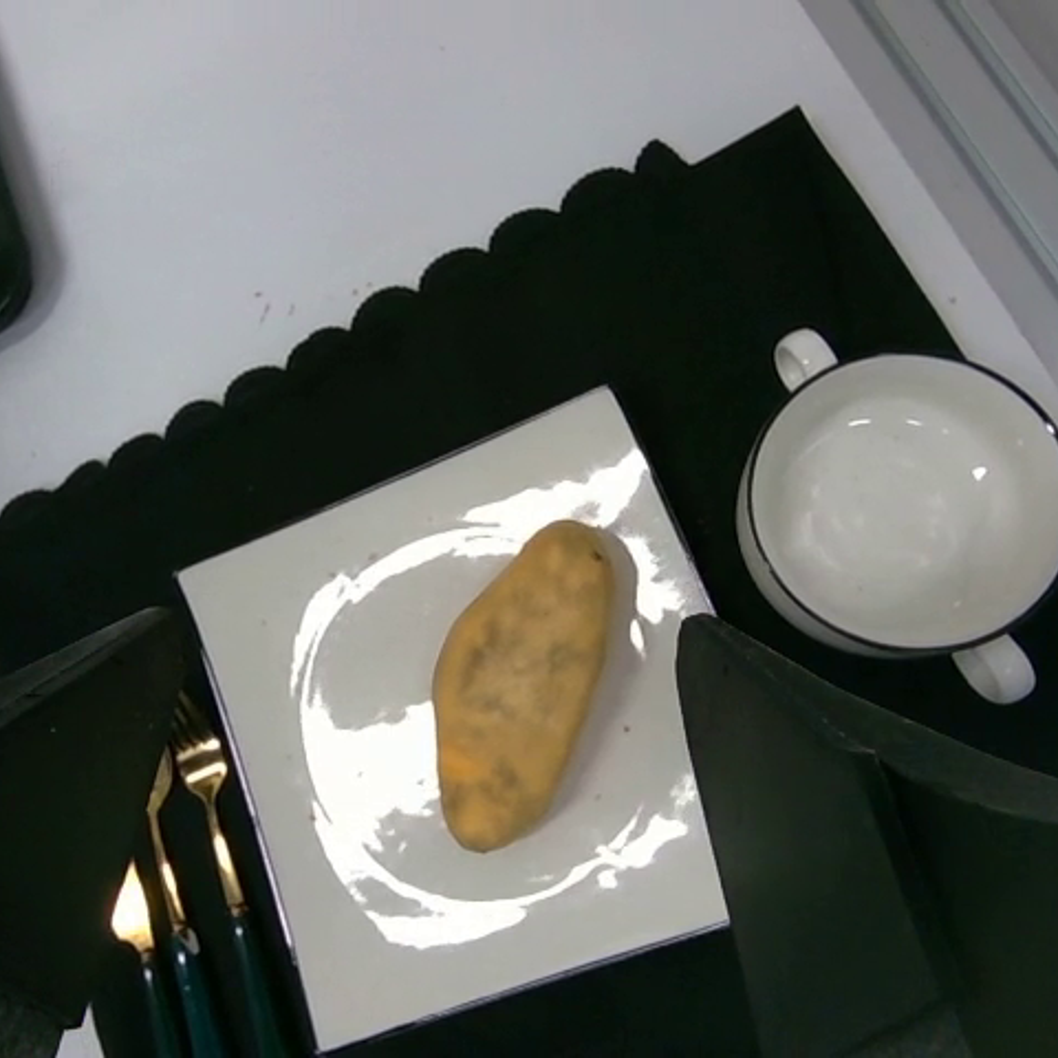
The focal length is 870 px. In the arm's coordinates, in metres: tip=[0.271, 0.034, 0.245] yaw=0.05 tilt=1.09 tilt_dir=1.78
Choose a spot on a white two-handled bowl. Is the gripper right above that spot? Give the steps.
White two-handled bowl: pixel (911, 490)
Going straight down, the gripper lands at: (583, 668)
Offset right in the image ~ 0.122 m
Offset up in the image ~ 0.067 m
Image right, in the arm's axes = (cos(yaw), sin(yaw)) = (cos(0.05), sin(0.05)) = (0.999, 0.050)
Image up, in the arm's axes = (-sin(yaw), cos(yaw)) = (-0.050, 0.999)
Move = offset right * image right + offset up * image up = 0.122 * (0.999, 0.050) + 0.067 * (-0.050, 0.999) = (0.119, 0.073) m
Goal = tip + move = (0.271, 0.034) + (0.119, 0.073) = (0.390, 0.107) m
Length of the move = sqrt(0.119**2 + 0.073**2) = 0.140 m
Lined up (within 0.02 m)? 0.140 >= 0.02, so no
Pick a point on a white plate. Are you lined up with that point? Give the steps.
White plate: pixel (322, 618)
Going straight down, the gripper lands at: (583, 668)
Offset right in the image ~ -0.118 m
Offset up in the image ~ 0.023 m
Image right, in the arm's axes = (cos(yaw), sin(yaw)) = (cos(0.05), sin(0.05)) = (0.999, 0.050)
Image up, in the arm's axes = (-sin(yaw), cos(yaw)) = (-0.050, 0.999)
Move = offset right * image right + offset up * image up = -0.118 * (0.999, 0.050) + 0.023 * (-0.050, 0.999) = (-0.119, 0.017) m
Goal = tip + move = (0.271, 0.034) + (-0.119, 0.017) = (0.152, 0.051) m
Length of the move = sqrt((-0.119)**2 + 0.017**2) = 0.120 m
Lined up (within 0.02 m)? 0.120 >= 0.02, so no
